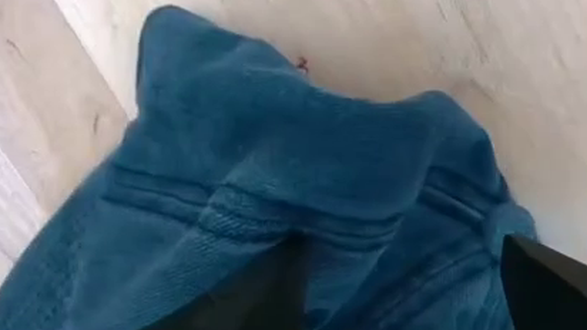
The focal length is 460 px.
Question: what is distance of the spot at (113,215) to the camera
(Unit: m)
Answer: The camera is 0.144 m from the spot at (113,215).

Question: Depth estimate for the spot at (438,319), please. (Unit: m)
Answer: It's about 0.125 m away.

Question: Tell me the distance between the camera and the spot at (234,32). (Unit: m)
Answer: It's about 0.147 m away.

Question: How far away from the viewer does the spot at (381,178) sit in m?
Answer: Somewhere near 0.114 m.

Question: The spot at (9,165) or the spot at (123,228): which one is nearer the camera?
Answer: Closer: the spot at (123,228)

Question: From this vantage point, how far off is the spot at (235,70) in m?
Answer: Close to 0.127 m.

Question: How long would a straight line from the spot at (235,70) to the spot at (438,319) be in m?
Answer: Roughly 0.088 m.

